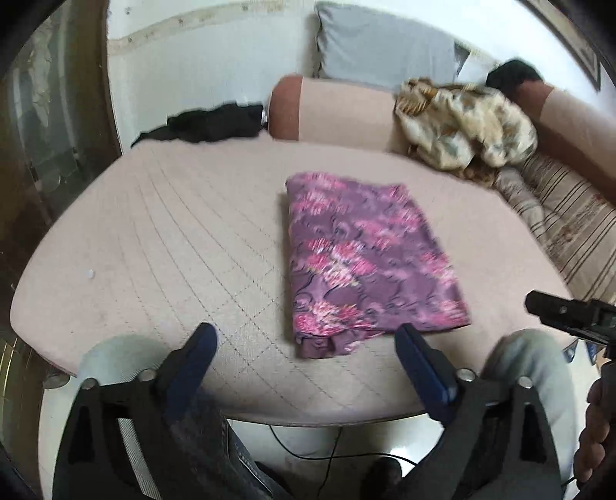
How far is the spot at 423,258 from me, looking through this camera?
29.9 centimetres
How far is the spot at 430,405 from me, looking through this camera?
6.8 centimetres
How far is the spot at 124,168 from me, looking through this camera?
51.0 centimetres
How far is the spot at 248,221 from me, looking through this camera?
38.2 centimetres
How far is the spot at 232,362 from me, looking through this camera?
22.8 centimetres
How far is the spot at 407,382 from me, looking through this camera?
22.7 centimetres
